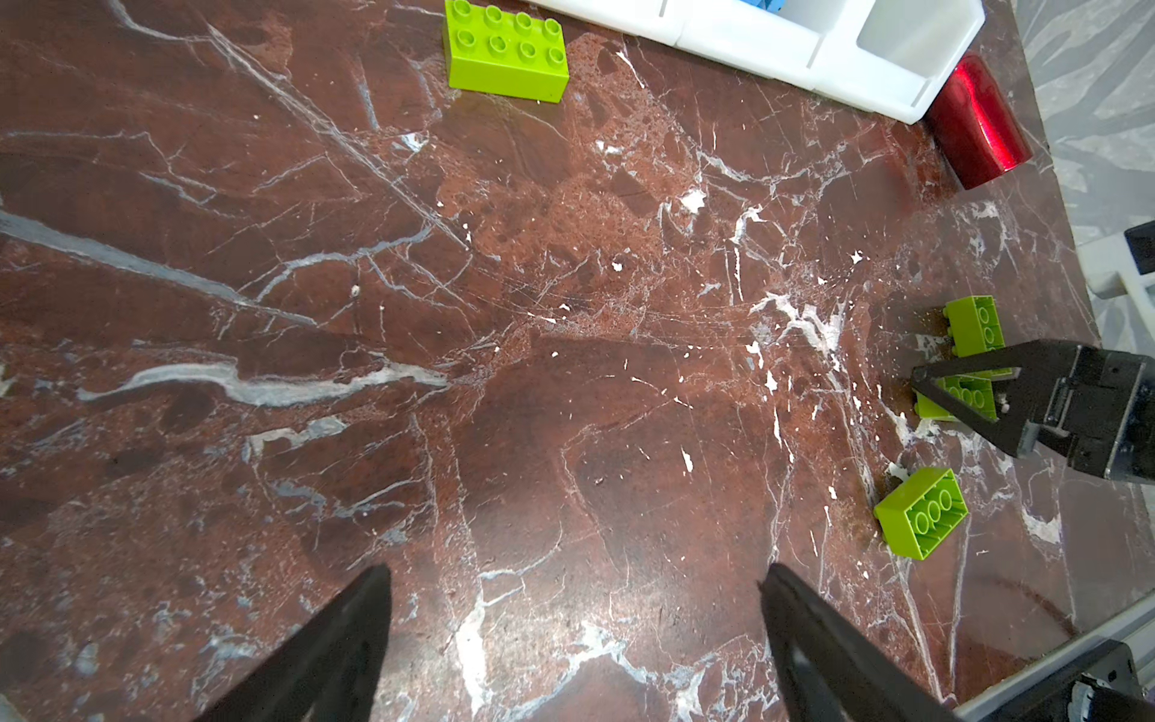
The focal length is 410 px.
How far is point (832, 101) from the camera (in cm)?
34.6
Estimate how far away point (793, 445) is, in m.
0.267
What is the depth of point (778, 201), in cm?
30.0
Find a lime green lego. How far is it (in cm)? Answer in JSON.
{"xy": [503, 49], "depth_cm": 21.0}
